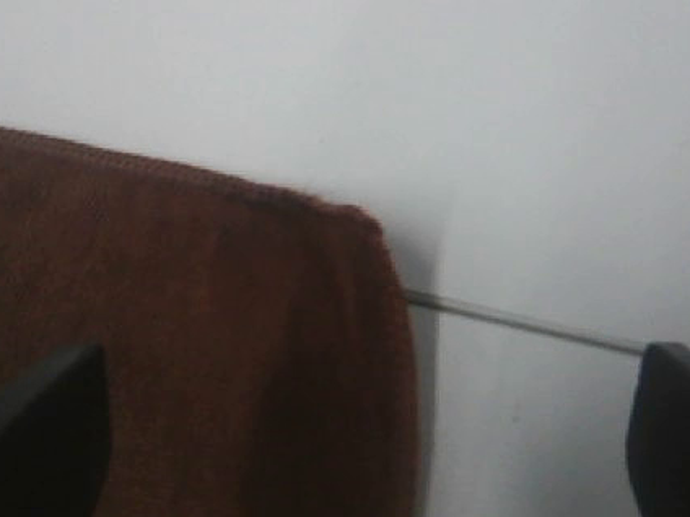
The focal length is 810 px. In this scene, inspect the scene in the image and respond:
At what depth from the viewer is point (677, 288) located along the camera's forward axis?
6.62 inches

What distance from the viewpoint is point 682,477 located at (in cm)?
10.6

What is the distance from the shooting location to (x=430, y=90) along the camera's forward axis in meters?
0.188

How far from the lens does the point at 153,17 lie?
0.205m

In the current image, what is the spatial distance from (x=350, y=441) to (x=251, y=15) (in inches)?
4.17

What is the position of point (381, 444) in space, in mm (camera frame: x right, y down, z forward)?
(8, 39, 175)

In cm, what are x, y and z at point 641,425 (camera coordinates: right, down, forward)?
(4.3, 2.4, 11.9)

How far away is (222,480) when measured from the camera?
0.590 ft

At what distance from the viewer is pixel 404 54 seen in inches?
7.57

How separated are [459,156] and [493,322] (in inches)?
1.50

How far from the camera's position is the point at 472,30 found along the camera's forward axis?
0.192m

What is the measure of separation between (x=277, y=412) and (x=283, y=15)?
9.6 centimetres

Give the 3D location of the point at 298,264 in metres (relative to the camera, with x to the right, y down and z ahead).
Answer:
(-0.011, 0.001, 0.191)

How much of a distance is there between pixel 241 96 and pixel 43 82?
0.171 feet

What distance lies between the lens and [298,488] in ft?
0.583

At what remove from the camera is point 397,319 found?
7.04 inches

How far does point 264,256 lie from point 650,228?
87mm

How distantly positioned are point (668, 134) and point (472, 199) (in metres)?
0.046
